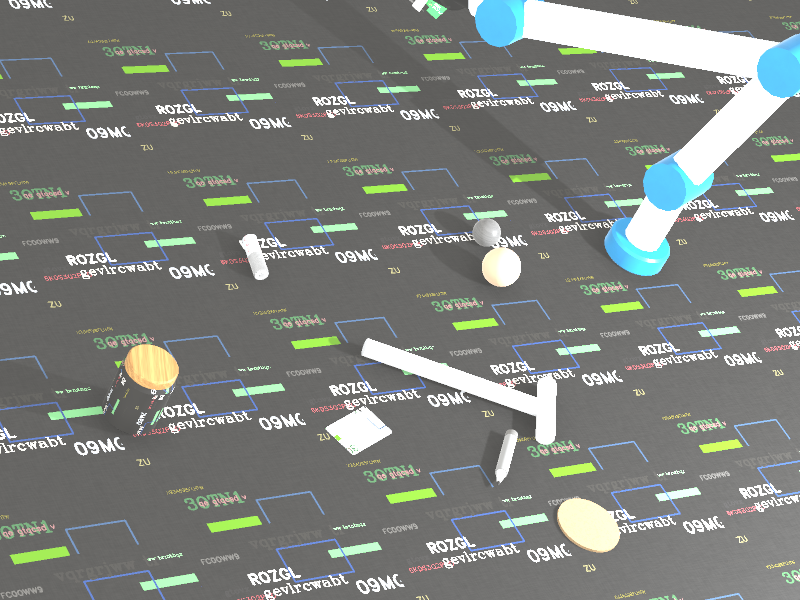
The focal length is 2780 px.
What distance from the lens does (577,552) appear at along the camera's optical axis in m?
3.680

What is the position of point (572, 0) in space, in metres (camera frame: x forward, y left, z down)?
(4.666, -0.289, -0.502)

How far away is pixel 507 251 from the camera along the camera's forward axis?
3997 millimetres

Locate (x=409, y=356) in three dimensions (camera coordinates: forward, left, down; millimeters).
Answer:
(3793, -13, 77)

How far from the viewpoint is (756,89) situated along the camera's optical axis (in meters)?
3.950

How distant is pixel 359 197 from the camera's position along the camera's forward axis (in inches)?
159.32

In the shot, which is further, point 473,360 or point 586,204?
point 586,204

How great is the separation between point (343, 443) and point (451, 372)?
228 millimetres

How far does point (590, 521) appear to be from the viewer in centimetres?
372.9

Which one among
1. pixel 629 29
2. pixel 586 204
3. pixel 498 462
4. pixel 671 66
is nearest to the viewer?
pixel 498 462

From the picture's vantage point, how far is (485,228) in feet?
13.292

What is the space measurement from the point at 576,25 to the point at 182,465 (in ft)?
3.119

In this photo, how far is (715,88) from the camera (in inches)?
182.83

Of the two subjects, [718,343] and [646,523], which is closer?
[646,523]

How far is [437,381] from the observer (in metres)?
3.809

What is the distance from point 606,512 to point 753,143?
1.024 m

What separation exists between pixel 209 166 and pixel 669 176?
2.216ft
